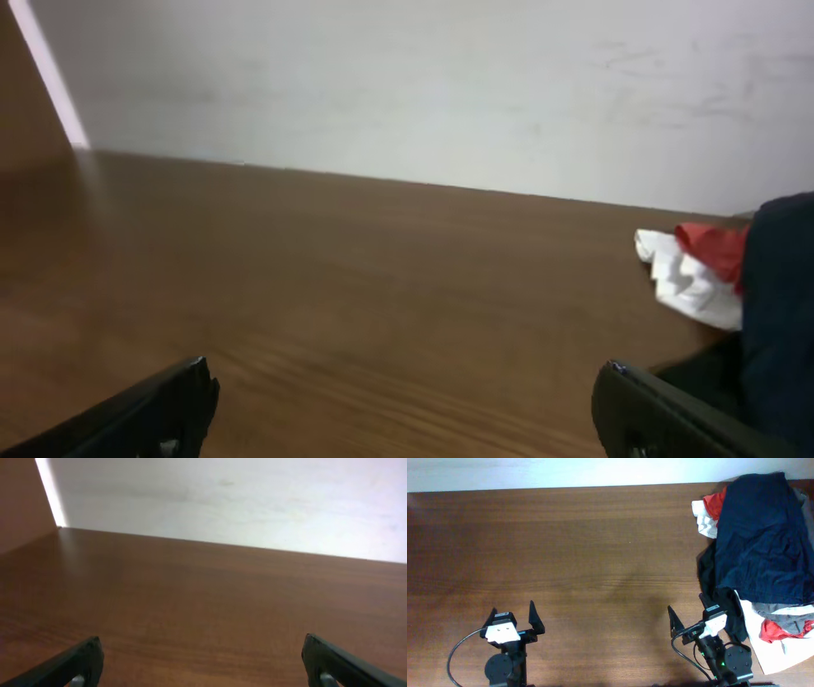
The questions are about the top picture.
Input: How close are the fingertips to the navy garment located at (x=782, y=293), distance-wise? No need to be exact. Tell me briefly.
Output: Looks like 14 inches.
